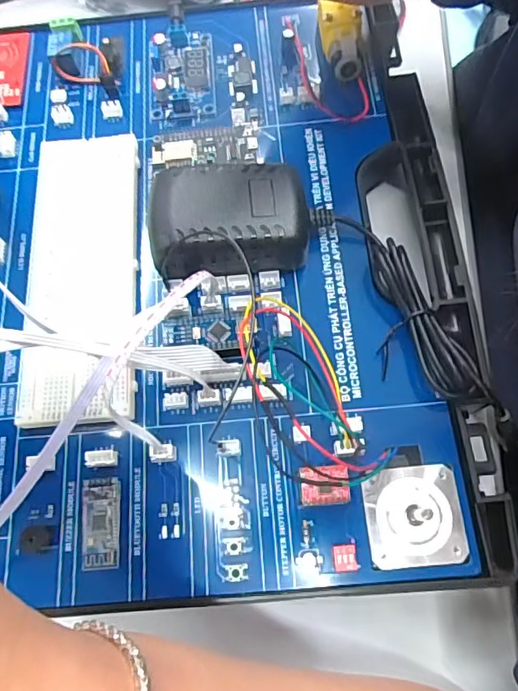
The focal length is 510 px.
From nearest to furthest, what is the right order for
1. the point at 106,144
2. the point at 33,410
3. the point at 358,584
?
the point at 358,584
the point at 33,410
the point at 106,144

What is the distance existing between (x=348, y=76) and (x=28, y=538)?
299 millimetres

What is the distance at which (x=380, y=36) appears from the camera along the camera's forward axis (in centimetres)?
32.0

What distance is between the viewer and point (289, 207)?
0.245m

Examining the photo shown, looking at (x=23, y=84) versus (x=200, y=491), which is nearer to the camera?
(x=200, y=491)

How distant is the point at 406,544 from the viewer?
0.730 feet

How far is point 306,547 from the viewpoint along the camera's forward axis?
22.4 centimetres

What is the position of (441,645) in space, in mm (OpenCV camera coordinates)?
(87, 143, 244)

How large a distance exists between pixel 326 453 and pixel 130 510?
0.093 metres

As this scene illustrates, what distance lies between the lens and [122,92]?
1.040ft

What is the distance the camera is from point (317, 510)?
0.755 ft

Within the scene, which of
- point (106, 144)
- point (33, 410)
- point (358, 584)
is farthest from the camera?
point (106, 144)

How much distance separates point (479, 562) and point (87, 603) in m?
0.168

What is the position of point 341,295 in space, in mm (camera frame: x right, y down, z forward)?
(43, -26, 265)

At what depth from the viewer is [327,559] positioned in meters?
0.221

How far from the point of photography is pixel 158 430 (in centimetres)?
24.5

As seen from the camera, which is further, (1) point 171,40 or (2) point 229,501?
(1) point 171,40

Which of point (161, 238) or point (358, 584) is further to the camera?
point (161, 238)

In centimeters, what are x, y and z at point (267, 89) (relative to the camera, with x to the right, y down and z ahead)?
(0.5, -15.6, 31.1)

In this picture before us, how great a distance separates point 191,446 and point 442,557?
0.121 metres

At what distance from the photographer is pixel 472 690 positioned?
0.233 metres

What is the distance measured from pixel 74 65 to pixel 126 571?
291 millimetres

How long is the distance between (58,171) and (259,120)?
12.0 centimetres
